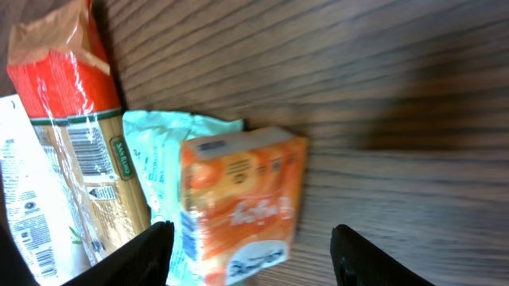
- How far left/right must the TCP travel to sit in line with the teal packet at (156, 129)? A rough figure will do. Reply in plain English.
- Laterally, the teal packet at (156, 129) lies away from the gripper tips by 0.06 meters left.
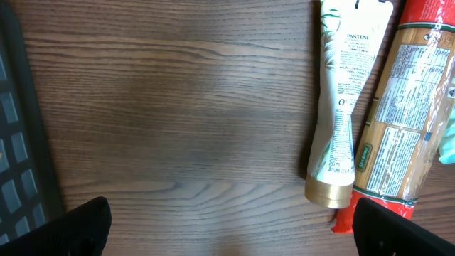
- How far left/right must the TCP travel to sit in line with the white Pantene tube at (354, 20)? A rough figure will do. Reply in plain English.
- Laterally, the white Pantene tube at (354, 20) lies away from the gripper tips by 0.12 meters right.
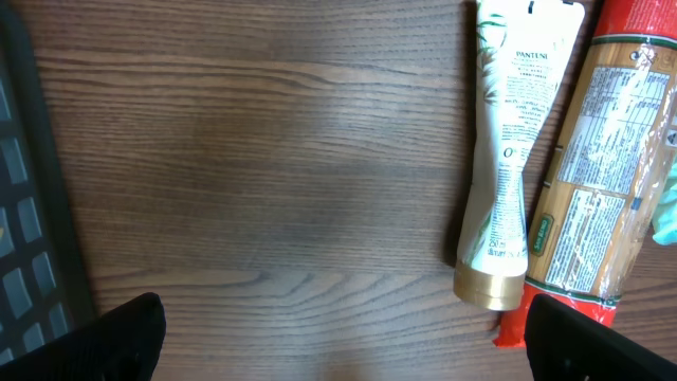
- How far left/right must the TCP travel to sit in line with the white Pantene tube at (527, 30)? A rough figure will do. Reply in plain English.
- Laterally, the white Pantene tube at (527, 30) lies away from the gripper tips by 0.12 meters right.
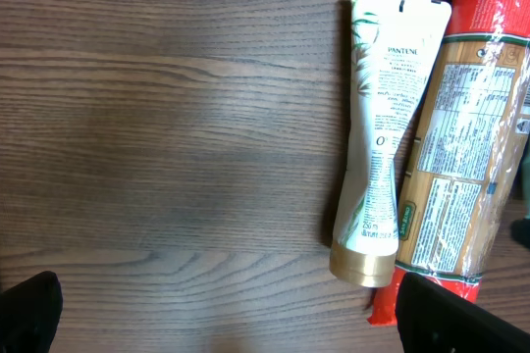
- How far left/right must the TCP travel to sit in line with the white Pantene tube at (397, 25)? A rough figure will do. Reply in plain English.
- Laterally, the white Pantene tube at (397, 25) lies away from the gripper tips by 0.12 meters right.
